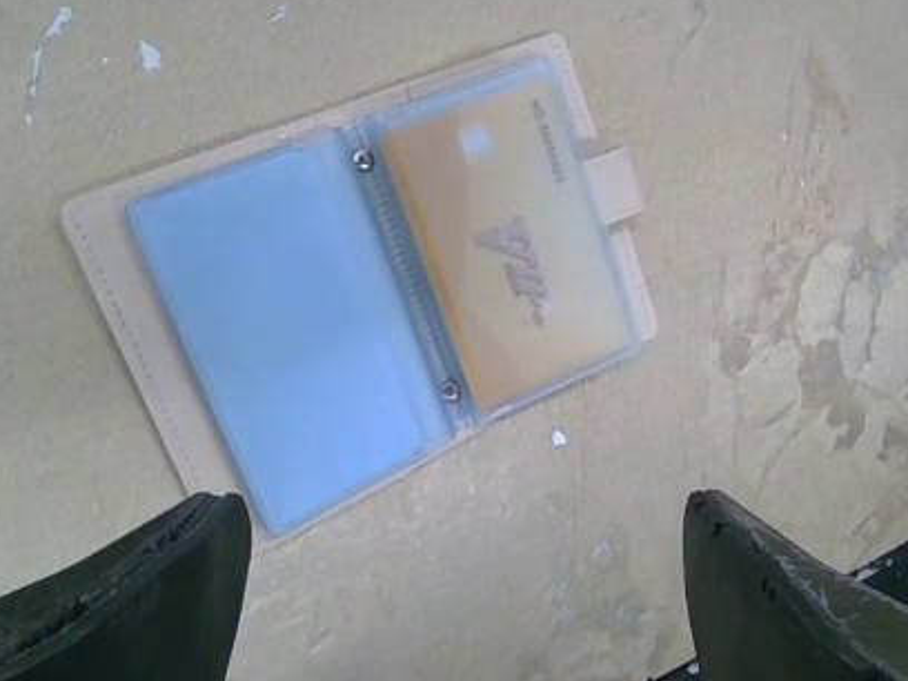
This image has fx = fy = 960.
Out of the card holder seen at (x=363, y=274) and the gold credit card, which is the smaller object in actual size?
the gold credit card
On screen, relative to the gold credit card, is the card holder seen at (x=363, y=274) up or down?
down
